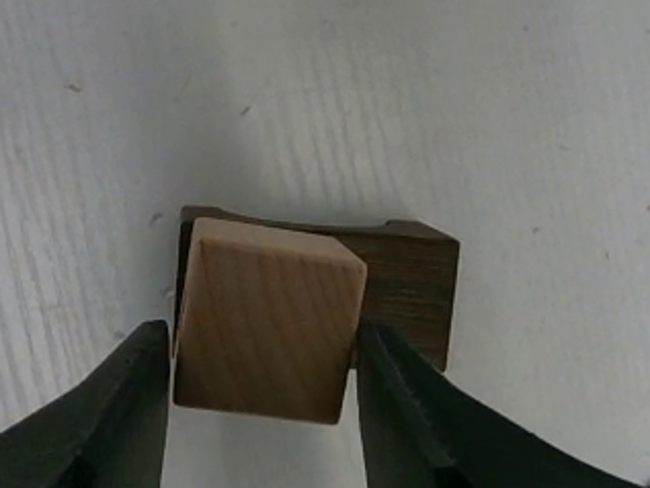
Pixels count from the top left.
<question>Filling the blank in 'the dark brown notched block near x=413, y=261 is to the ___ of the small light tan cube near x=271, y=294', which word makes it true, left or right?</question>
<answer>right</answer>
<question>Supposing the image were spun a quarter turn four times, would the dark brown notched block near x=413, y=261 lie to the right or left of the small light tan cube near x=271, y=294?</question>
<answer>right</answer>
